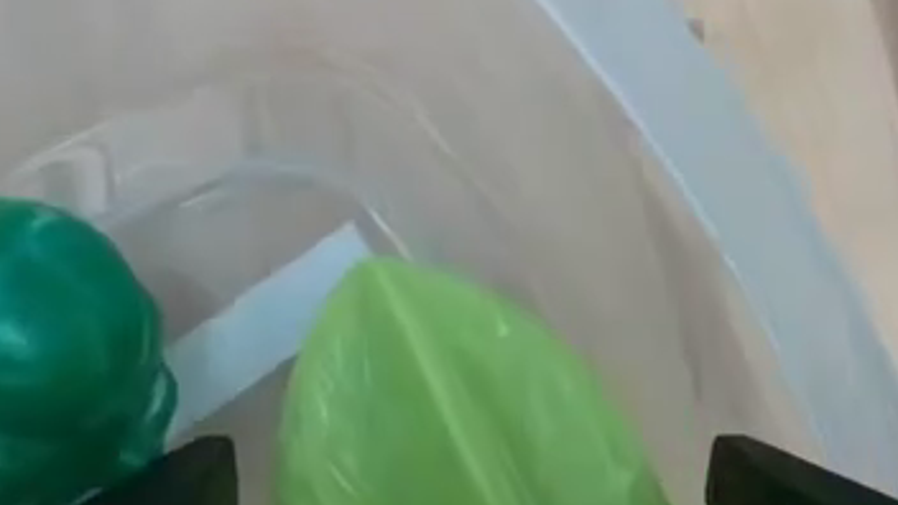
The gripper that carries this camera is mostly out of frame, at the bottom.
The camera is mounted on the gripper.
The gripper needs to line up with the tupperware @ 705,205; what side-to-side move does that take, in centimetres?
3.5 centimeters right to line up with the tupperware @ 705,205.
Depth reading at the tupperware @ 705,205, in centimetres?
About 12.3 centimeters from the camera.
